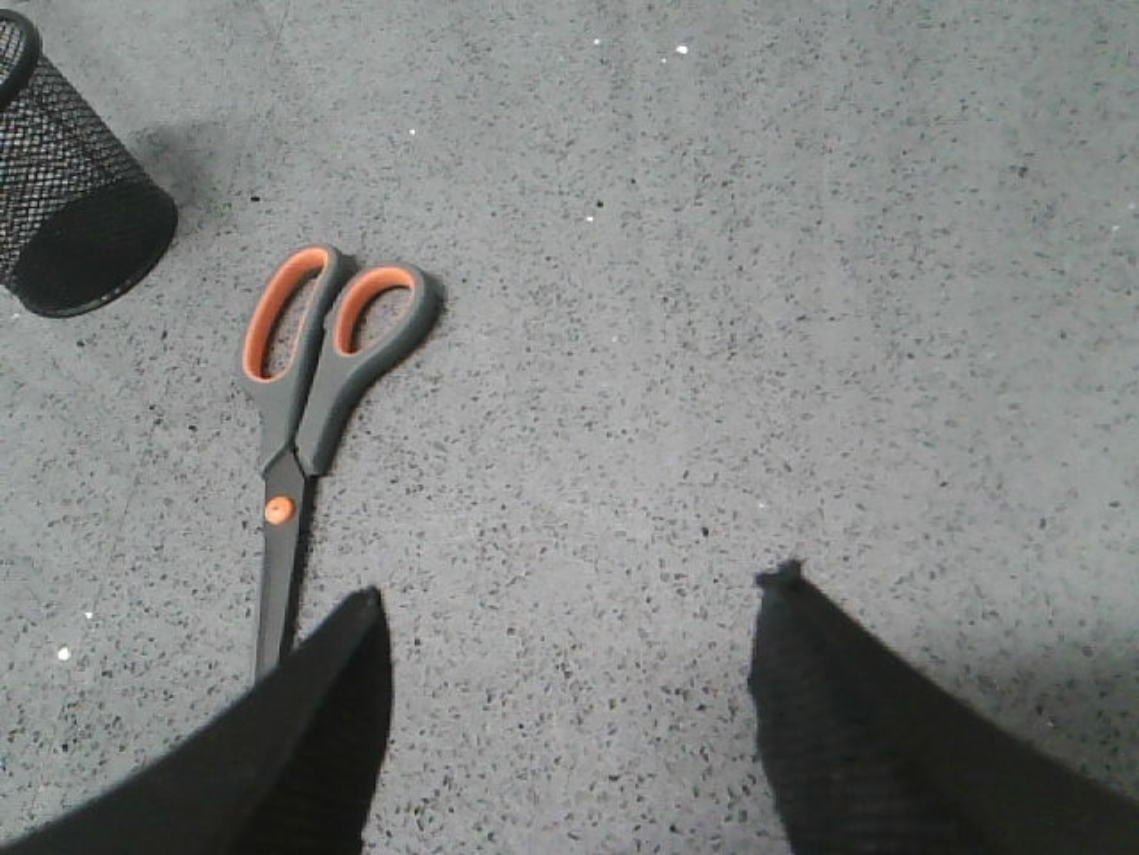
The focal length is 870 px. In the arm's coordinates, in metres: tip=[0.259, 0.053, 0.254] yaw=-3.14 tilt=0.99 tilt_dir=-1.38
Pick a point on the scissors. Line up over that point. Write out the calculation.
Scissors: pixel (306, 401)
Going straight down, the gripper lands at: (730, 823)
Gap right in the image ~ -0.138 m
Gap up in the image ~ 0.150 m
Image right, in the arm's axes = (cos(yaw), sin(yaw)) = (cos(-3.14), sin(-3.14)) = (-1.000, -0.002)
Image up, in the arm's axes = (-sin(yaw), cos(yaw)) = (0.002, -1.000)
Move = gap right * image right + gap up * image up = -0.138 * (-1.000, -0.002) + 0.150 * (0.002, -1.000) = (0.138, -0.150) m
New position = tip + move = (0.259, 0.053) + (0.138, -0.150) = (0.397, -0.097) m
Distance to move = sqrt(0.138**2 + (-0.150)**2) = 0.204 m
Lined up before moving (within 0.02 m)? 0.204 >= 0.02, so no
